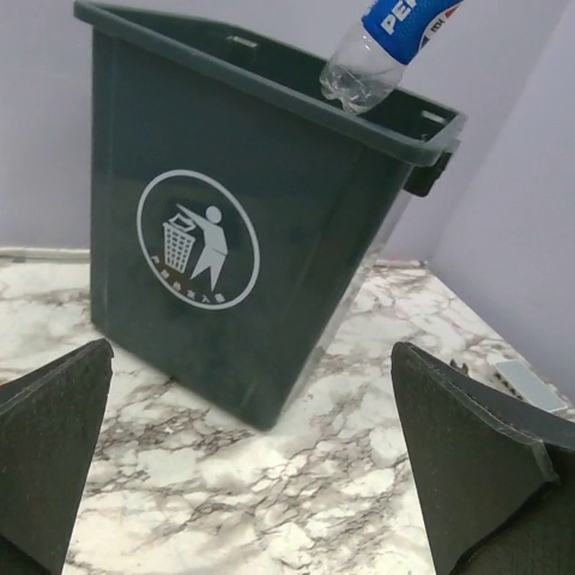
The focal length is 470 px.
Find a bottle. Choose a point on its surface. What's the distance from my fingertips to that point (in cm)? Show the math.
Where the fingertips would meet: at (250, 353), depth ~ 14.9 cm
Bottle: at (362, 72), depth ~ 40.8 cm
Ahead = object depth - fingertip depth = 40.8 - 14.9 = 25.9 cm
Right of the fingertips ~ 8.5 cm
Down from the fingertips ~ -21.2 cm
Distance = sqrt(ahead**2 + right**2 + down**2) = sqrt(25.9**2 + 8.5**2 + (-21.2)**2) = 34.5 cm
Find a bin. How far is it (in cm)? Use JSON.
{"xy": [242, 194], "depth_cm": 37.7}
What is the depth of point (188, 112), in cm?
36.5
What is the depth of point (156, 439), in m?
0.471
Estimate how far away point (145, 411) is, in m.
0.495
